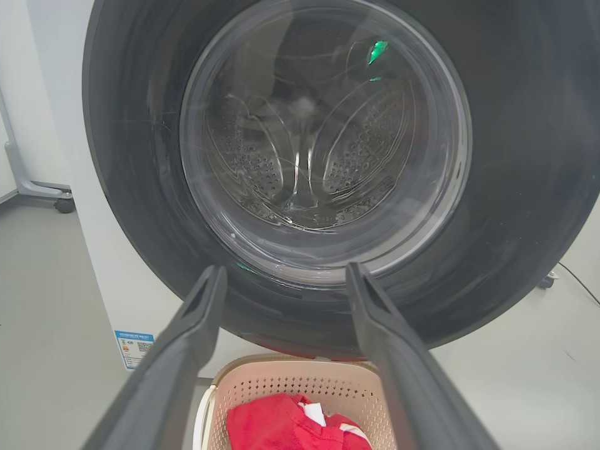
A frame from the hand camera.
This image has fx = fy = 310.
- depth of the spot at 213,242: 14.8 in.
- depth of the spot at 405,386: 2.4 in.
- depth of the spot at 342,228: 16.4 in.
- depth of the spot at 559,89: 8.9 in.
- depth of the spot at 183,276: 14.5 in.
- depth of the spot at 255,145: 15.0 in.
